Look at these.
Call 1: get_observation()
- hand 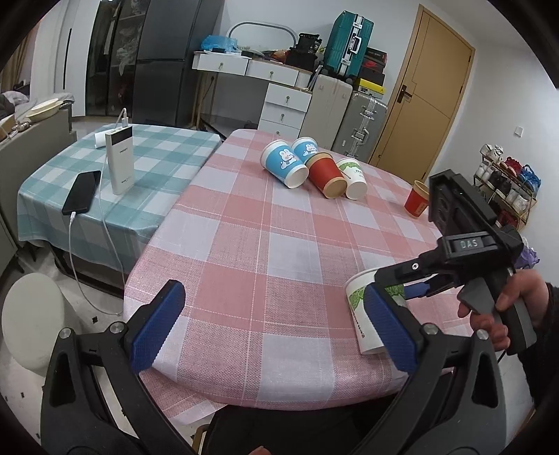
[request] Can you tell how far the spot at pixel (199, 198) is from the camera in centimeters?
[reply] 33.3 cm.
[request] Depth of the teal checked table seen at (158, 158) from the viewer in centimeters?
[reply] 57.0 cm.
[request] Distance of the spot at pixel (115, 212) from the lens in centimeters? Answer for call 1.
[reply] 36.5 cm.
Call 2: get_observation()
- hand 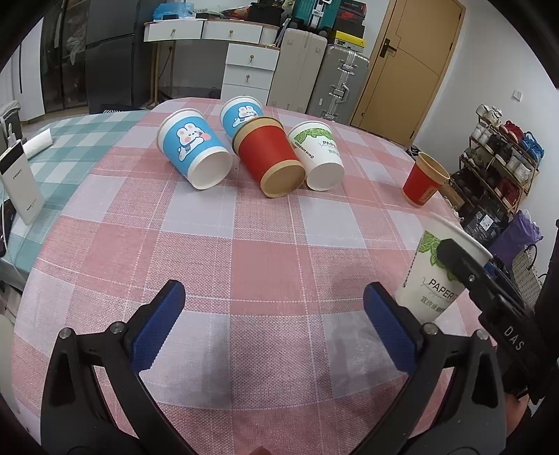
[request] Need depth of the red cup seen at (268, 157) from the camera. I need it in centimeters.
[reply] 22.8 cm.
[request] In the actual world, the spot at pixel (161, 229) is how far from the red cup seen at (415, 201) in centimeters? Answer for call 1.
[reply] 57.2 cm.
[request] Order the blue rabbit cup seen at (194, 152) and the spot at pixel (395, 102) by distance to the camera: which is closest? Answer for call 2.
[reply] The blue rabbit cup seen at (194, 152).
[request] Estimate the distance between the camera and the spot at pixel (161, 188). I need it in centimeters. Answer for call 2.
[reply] 22.8 cm.
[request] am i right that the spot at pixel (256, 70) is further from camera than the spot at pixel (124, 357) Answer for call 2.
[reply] Yes.
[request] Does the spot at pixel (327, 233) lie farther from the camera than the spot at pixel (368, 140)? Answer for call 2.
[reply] No.
